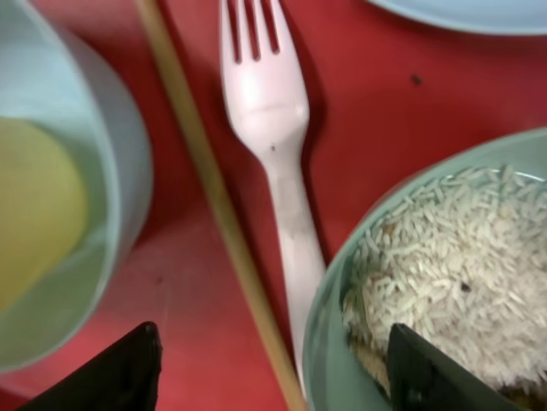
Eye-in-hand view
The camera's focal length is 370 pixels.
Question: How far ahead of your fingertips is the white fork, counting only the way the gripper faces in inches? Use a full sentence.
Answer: The white fork lies ahead of the gripper tips, along the gripper axis, by 2.0 inches.

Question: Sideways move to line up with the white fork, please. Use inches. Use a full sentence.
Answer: The side offset from the fingertips to the white fork works out to 0.1 inches to the left.

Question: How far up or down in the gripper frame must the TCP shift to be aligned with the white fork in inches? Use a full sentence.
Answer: In the gripper's frame, the white fork sits relative to its pointing line, up or down, at 2.1 inches up.

